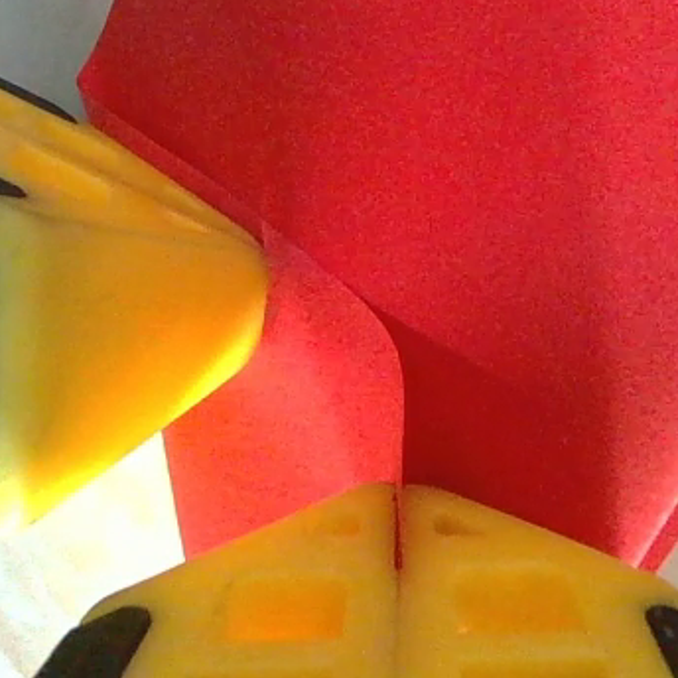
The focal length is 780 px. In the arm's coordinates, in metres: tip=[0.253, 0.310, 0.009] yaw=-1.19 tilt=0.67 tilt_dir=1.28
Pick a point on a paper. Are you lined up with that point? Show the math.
Paper: at (548, 48)
Spot straight below the gripper: (402, 521)
Gap right in the picture ~ 0.019 m
Gap up in the picture ~ 0.055 m
Picture right, in the arm's axes = (cos(yaw), sin(yaw)) = (cos(-1.19), sin(-1.19)) = (0.372, -0.928)
Picture up, in the arm's axes = (-sin(yaw), cos(yaw)) = (0.928, 0.372)
Move = gap right * picture right + gap up * picture up = 0.019 * (0.372, -0.928) + 0.055 * (0.928, 0.372) = (0.058, 0.003) m
Target = tip + move = (0.253, 0.310) + (0.058, 0.003) = (0.311, 0.313) m
Distance to move = sqrt(0.058**2 + 0.003**2) = 0.058 m
Lined up (within 0.02 m)? 0.058 >= 0.02, so no
